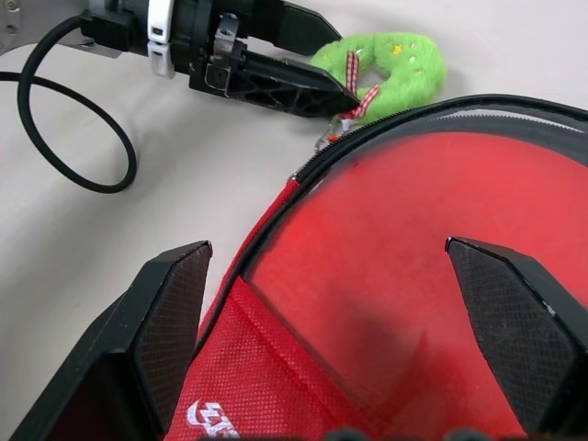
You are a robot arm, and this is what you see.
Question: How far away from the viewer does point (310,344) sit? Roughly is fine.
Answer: about 14 cm

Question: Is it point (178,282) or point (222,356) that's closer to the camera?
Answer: point (178,282)

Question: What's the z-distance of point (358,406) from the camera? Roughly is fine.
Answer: about 13 cm

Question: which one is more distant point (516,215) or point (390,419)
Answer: point (516,215)

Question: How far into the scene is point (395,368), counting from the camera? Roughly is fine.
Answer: about 13 cm

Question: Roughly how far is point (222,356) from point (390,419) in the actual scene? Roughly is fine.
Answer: about 7 cm

